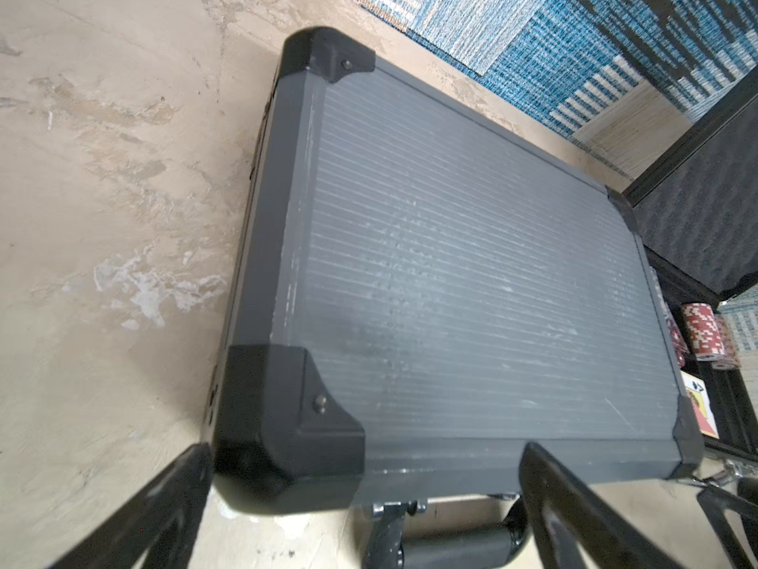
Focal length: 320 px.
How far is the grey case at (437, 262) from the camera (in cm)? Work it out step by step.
True size ≈ 20.1 cm
Endpoints: (421, 82), (458, 494)
Size in pixels = √((458 - 421)² + (494 - 82)²) = 414 px
Distance from the camera = focal length · true size / size in pixels = 320 · 20.1 / 414 = 15.5 cm
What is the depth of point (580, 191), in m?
0.25
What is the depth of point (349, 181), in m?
0.14
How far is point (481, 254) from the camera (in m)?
0.17
